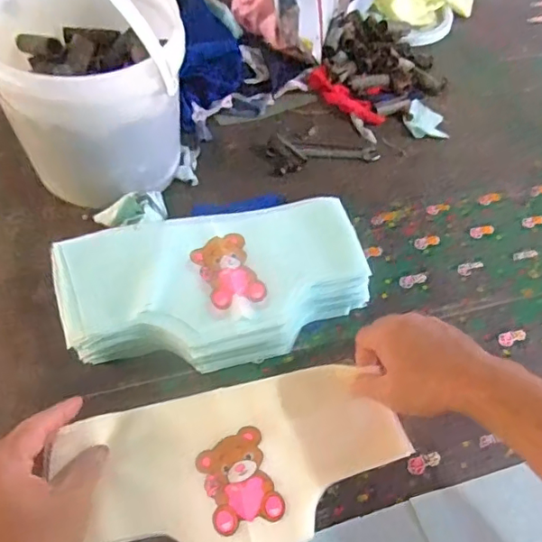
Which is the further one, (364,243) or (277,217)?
(364,243)

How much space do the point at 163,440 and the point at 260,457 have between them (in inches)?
3.46

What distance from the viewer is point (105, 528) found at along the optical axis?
41.3 centimetres

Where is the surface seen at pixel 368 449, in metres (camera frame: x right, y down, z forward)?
(0.089, 0.163, 0.458)

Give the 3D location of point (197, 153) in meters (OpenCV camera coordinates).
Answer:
(-0.091, -0.149, 0.734)

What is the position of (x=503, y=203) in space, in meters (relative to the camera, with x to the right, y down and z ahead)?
(0.311, -0.088, 0.686)

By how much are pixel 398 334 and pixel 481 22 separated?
0.807 metres

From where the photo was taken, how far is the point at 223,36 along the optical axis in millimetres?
769

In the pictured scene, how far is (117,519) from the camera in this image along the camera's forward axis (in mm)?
420

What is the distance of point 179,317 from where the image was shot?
19.53 inches

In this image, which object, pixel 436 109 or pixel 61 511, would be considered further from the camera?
pixel 436 109

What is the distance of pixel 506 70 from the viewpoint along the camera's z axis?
3.035 feet

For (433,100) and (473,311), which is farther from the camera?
(433,100)

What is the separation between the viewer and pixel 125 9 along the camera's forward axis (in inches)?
19.97

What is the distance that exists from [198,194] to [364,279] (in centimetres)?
24.6

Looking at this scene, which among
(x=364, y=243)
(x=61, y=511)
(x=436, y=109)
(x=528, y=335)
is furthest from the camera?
(x=436, y=109)

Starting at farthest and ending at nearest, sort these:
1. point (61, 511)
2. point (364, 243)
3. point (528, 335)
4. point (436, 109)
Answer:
point (436, 109) → point (364, 243) → point (528, 335) → point (61, 511)

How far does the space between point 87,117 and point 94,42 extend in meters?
0.121

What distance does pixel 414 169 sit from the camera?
0.734 metres

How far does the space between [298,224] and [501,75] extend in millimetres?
580

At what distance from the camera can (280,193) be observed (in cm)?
67.5

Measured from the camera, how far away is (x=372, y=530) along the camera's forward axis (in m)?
0.427

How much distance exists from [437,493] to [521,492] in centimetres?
7.8
